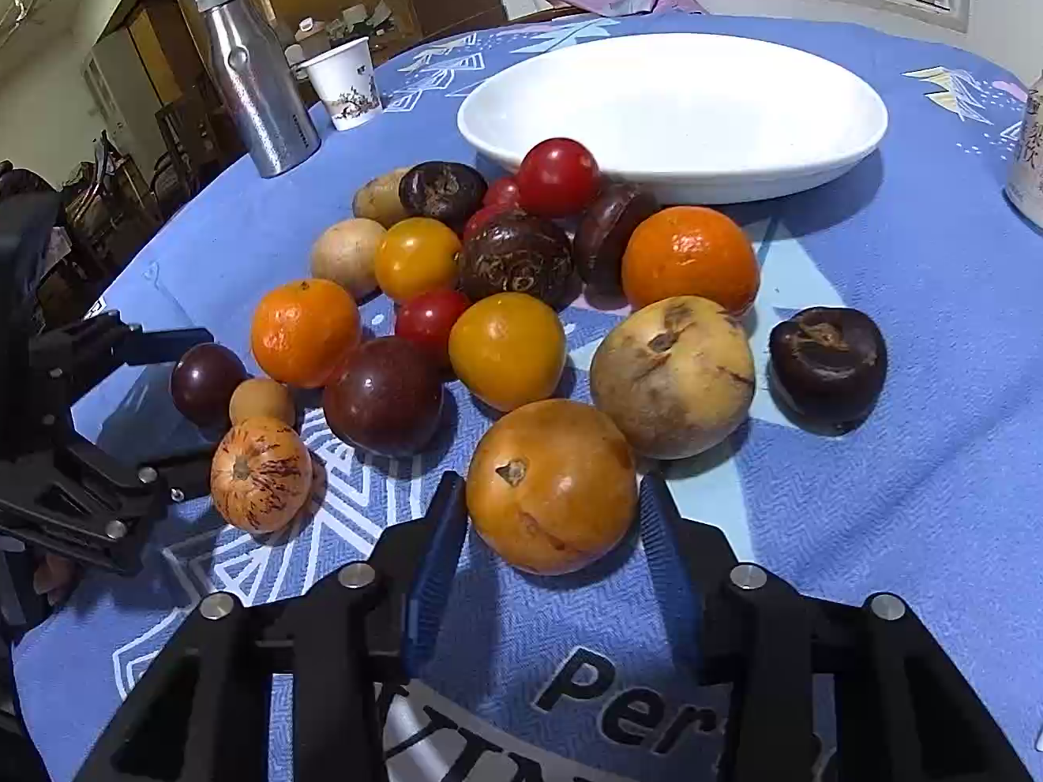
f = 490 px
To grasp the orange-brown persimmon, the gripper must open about 4.2 centimetres.
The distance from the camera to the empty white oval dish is 28.6 centimetres.
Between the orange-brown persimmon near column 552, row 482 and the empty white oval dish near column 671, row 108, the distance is 27.7 centimetres.
